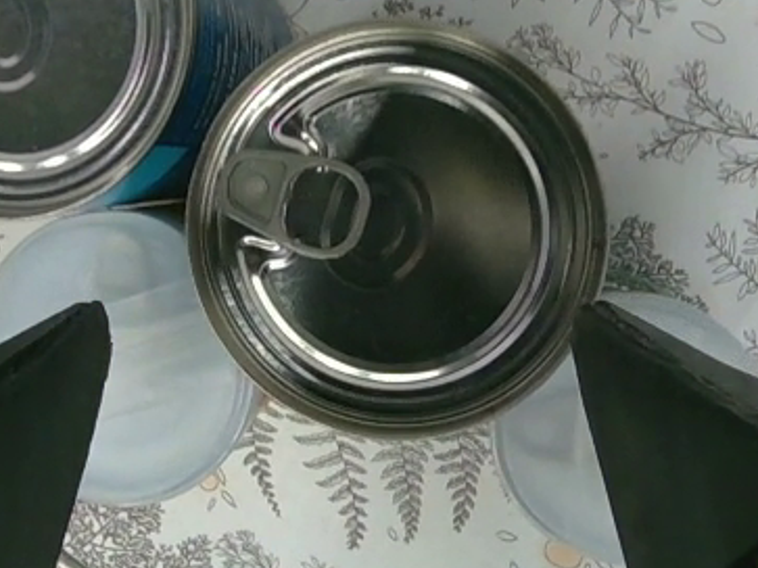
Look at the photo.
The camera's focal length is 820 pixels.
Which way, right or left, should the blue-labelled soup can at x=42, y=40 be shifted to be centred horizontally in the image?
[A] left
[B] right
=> [B] right
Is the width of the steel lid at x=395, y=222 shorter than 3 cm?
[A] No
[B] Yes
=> [A] No
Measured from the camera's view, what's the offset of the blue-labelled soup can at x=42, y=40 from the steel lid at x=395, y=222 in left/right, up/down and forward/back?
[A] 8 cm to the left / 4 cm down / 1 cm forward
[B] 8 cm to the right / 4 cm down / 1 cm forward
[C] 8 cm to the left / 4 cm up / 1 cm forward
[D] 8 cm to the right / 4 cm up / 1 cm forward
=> [C] 8 cm to the left / 4 cm up / 1 cm forward
